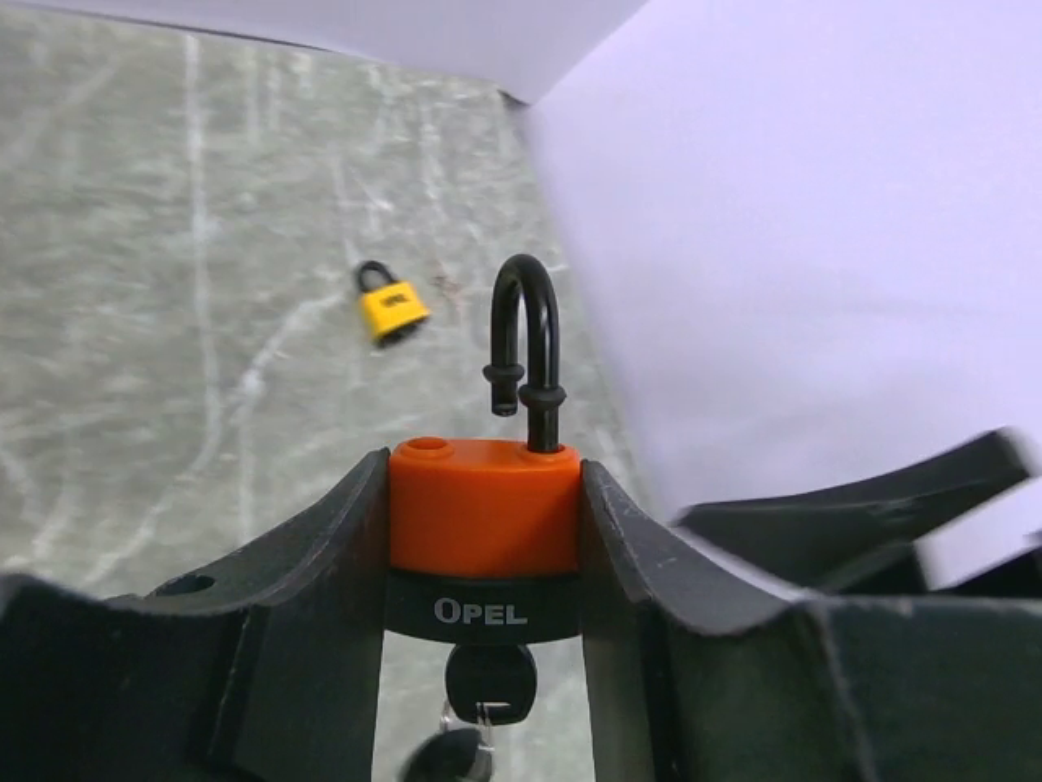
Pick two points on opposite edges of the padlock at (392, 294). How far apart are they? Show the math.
Real size ≈ 4.6 cm
Endpoints: (363, 314), (409, 283)
Apparent size = √((409 - 363)² + (314 - 283)²) = 55 px
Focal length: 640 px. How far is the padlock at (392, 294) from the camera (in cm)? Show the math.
Distance = focal length · real size / apparent size = 640 · 4.6 / 55 = 53.5 cm
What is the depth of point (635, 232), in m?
0.682
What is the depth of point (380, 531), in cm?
12.2
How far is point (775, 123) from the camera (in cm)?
56.1
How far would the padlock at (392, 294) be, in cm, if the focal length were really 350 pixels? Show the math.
Distance = focal length · real size / apparent size = 350 · 4.6 / 55 = 29.3 cm
